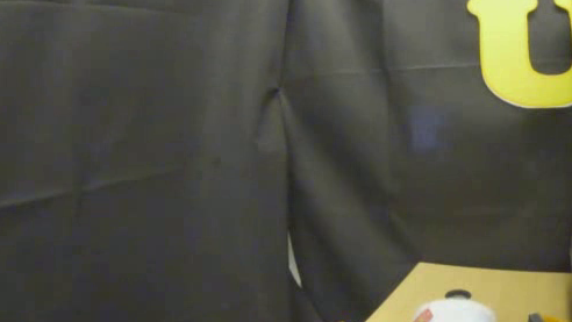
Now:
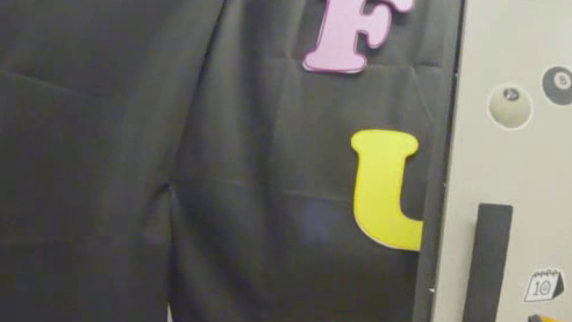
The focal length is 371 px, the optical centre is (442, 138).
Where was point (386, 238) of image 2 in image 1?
[523, 99]
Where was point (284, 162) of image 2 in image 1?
[401, 41]
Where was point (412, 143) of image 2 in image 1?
[531, 0]
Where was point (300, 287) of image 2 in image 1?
[435, 170]
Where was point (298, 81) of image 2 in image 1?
out of view
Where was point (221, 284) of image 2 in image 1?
[345, 184]
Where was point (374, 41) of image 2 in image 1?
out of view
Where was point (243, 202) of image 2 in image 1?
[362, 91]
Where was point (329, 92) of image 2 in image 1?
out of view
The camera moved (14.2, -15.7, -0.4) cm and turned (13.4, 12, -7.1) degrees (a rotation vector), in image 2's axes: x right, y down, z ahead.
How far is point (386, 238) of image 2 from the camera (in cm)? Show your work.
In image 1: (523, 99)
Lens distortion: too large to triangulate
Depth ≈ 85.0 cm
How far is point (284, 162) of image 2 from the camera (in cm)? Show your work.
In image 1: (401, 41)
Lens distortion: too large to triangulate
Depth ≈ 91.0 cm
